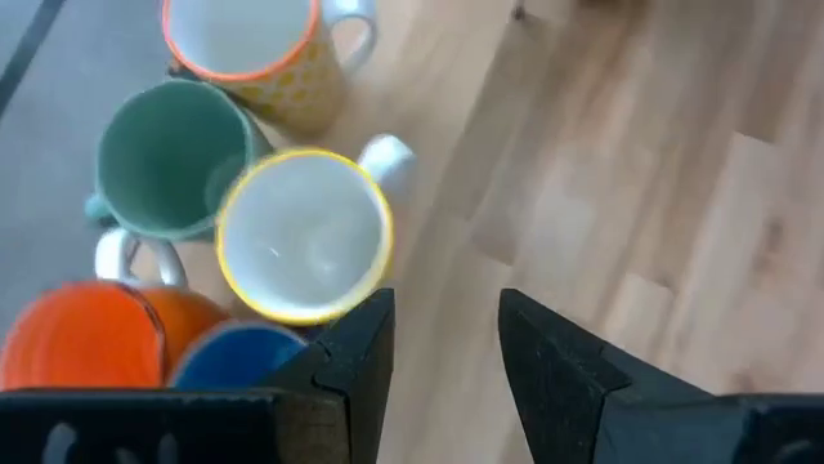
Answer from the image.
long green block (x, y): no long green block in this image
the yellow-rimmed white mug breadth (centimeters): 8.5
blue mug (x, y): [238, 355]
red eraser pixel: not visible
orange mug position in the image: [84, 338]
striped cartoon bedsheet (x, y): can't see any striped cartoon bedsheet
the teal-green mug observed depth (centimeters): 26.0
